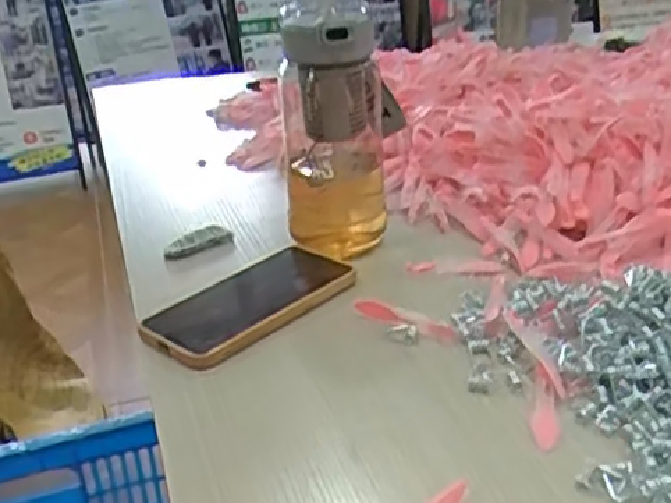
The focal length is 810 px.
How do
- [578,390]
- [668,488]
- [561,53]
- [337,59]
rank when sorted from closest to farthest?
[668,488] < [578,390] < [337,59] < [561,53]

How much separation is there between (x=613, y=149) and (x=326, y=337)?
0.309 meters

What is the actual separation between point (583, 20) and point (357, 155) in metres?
2.277

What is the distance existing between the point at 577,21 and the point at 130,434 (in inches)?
84.36

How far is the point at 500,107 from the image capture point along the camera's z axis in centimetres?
73.8

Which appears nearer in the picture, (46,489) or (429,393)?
(429,393)

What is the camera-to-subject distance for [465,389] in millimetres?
497

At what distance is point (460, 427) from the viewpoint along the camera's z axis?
1.552 feet

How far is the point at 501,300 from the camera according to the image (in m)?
0.562

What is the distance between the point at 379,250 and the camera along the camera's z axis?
0.673m

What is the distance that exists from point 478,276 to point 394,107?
165 millimetres

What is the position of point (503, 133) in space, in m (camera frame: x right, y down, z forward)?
(0.151, -0.107, 0.732)

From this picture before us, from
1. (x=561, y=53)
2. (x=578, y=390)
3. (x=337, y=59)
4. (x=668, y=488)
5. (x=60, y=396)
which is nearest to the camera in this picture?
(x=668, y=488)

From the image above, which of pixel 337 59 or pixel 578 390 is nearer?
pixel 578 390

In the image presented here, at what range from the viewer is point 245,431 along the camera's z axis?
503mm

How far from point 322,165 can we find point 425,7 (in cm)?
216.6

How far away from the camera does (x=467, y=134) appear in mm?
743

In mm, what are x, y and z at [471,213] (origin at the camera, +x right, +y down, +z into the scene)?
(116, -32, 693)

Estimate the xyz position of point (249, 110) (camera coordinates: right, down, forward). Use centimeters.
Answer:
(-11.0, -18.0, 104.4)

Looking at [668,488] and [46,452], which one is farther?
[46,452]

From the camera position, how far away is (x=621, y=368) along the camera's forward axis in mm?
474

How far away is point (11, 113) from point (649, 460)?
8.883ft

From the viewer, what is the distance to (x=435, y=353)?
53.3 centimetres
